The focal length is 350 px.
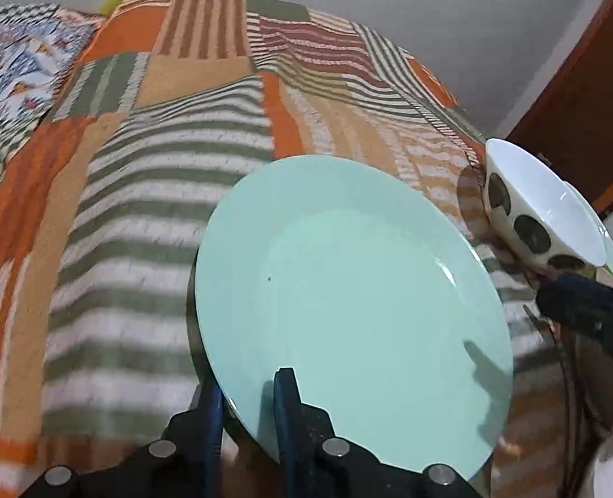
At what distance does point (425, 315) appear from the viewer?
6.64 inches

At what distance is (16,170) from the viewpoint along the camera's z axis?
205 millimetres

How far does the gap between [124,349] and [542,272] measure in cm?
28.1

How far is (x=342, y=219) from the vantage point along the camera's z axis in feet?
0.577

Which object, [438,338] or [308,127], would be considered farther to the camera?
[308,127]

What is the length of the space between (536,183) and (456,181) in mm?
102

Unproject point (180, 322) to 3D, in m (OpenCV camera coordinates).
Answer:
(-0.050, 0.029, 0.129)

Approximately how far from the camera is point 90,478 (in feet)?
0.179

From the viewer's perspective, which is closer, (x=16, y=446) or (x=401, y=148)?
(x=16, y=446)

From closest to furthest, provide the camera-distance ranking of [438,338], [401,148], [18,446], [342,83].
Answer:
[18,446], [438,338], [401,148], [342,83]

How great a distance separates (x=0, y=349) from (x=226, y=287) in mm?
134

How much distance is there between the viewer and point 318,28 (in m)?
0.499

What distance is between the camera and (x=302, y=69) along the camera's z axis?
1.259ft

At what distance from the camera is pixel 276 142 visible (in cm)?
21.2

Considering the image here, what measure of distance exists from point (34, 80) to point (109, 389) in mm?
468

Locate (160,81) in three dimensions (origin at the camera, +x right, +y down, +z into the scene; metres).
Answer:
(-0.146, -0.184, 0.316)

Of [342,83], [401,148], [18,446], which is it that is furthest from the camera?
[342,83]

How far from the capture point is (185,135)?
0.629ft

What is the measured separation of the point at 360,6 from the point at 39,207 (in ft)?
4.881

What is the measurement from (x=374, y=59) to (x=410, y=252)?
446 millimetres

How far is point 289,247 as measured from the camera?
15.6 centimetres

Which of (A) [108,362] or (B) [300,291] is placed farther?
(B) [300,291]

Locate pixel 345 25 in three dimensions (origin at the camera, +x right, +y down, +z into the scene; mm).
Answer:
(89, -417, 546)
